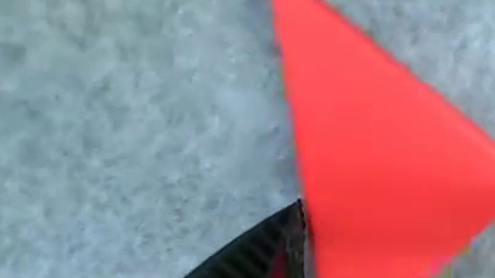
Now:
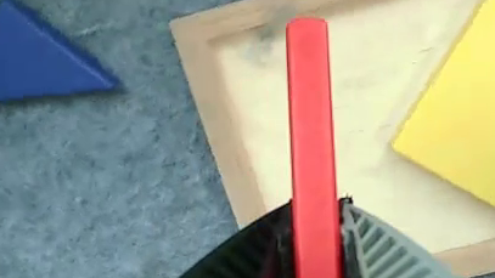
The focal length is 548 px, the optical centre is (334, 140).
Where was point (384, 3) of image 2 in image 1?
out of view
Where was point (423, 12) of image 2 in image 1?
out of view
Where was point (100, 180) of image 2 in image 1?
out of view
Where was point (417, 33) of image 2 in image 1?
out of view
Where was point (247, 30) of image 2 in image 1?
out of view
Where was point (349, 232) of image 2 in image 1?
on the gripper
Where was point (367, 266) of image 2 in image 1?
on the gripper
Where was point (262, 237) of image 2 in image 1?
on the gripper
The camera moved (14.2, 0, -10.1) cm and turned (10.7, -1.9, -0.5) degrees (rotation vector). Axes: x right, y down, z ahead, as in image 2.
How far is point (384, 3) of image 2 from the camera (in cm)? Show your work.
Same point in image 1: out of view, so can't triangulate
Estimated depth ≈ 19.0 cm
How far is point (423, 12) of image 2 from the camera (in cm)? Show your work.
Same point in image 1: out of view, so can't triangulate
Estimated depth ≈ 19.1 cm
